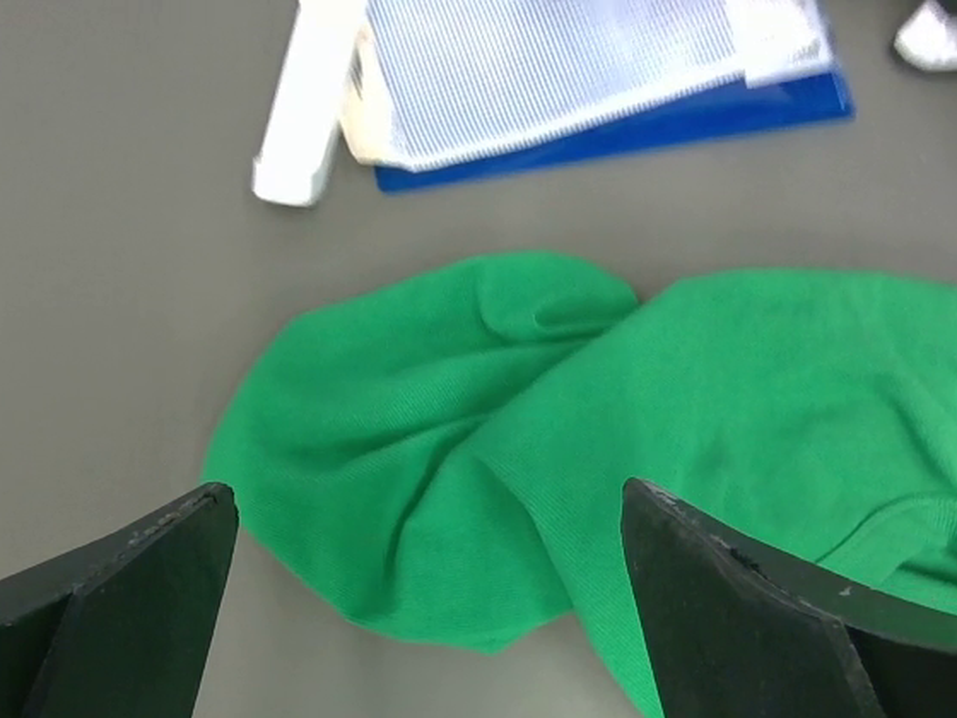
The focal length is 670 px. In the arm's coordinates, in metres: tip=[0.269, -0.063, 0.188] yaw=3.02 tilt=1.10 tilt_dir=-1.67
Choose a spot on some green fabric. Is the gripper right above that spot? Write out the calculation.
Green fabric: at (429, 445)
Where the gripper would land: (442, 532)
Offset right in the picture ≈ -0.005 m
Offset up in the picture ≈ 0.036 m
Picture right, in the arm's axes = (cos(yaw), sin(yaw)) = (cos(3.02), sin(3.02)) = (-0.993, 0.121)
Picture up, in the arm's axes = (-sin(yaw), cos(yaw)) = (-0.121, -0.993)
Move = offset right * picture right + offset up * picture up = -0.005 * (-0.993, 0.121) + 0.036 * (-0.121, -0.993) = (0.001, -0.036) m
New position = tip + move = (0.269, -0.063) + (0.001, -0.036) = (0.270, -0.099) m
Distance to move = sqrt(0.001^2 + (-0.036)^2) = 0.036 m
Lined up (within 0.02 m)? 0.036 >= 0.02, so no
